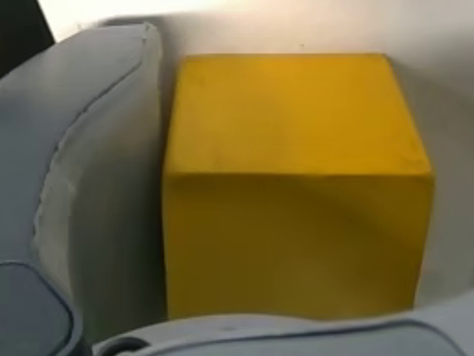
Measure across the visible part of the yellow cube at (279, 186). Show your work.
Actual size ≈ 3.9 cm
Edges: (163, 186), (434, 186)
Size in pixels = 434 - 163 = 271 px
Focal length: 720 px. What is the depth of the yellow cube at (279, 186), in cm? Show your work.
Distance = focal length · actual size / size in pixels = 720 · 3.9 / 271 = 10.4 cm
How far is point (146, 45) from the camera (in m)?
0.11
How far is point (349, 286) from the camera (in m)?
0.11
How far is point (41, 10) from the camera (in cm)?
14.0
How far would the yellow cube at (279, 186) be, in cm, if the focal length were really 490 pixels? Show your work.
Distance = focal length · actual size / size in pixels = 490 · 3.9 / 271 = 7.1 cm
